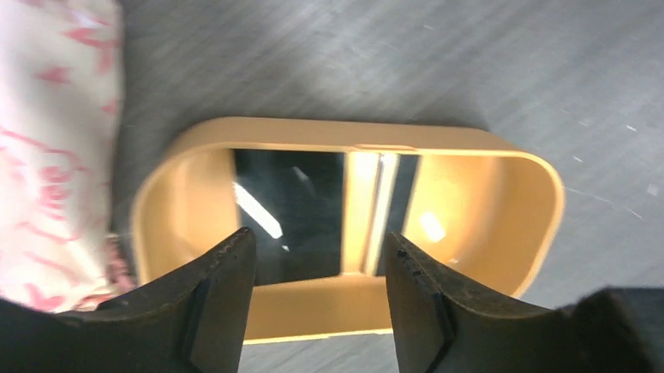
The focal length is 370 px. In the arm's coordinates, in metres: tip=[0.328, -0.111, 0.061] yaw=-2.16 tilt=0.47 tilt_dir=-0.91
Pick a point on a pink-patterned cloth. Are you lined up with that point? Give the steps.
Pink-patterned cloth: at (40, 28)
Spot straight below the gripper: (306, 193)
Gap right in the image ≈ -0.066 m
Gap up in the image ≈ 0.077 m
Image right, in the arm's axes = (cos(yaw), sin(yaw)) = (cos(-2.16), sin(-2.16)) = (-0.556, -0.831)
Image up, in the arm's axes = (-sin(yaw), cos(yaw)) = (0.831, -0.556)
Move = gap right · image right + gap up · image up = -0.066 · (-0.556, -0.831) + 0.077 · (0.831, -0.556) = (0.101, 0.012) m
New position = tip + move = (0.328, -0.111) + (0.101, 0.012) = (0.429, -0.099) m
Length of the move = √(0.101² + 0.012²) = 0.102 m
Lined up (within 0.02 m)? 0.102 ≥ 0.02, so no
